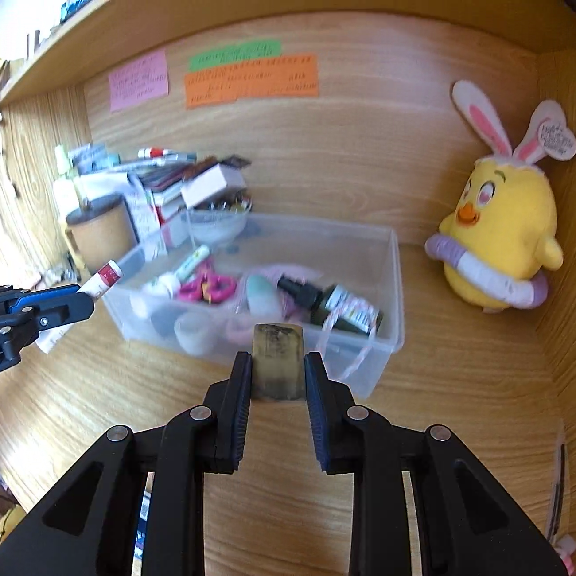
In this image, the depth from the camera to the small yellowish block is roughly 116 mm.
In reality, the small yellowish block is 22 mm wide.
